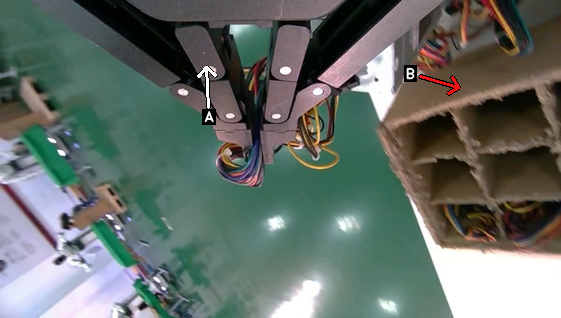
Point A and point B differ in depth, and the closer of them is point A.
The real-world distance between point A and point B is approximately 42.5 centimeters.
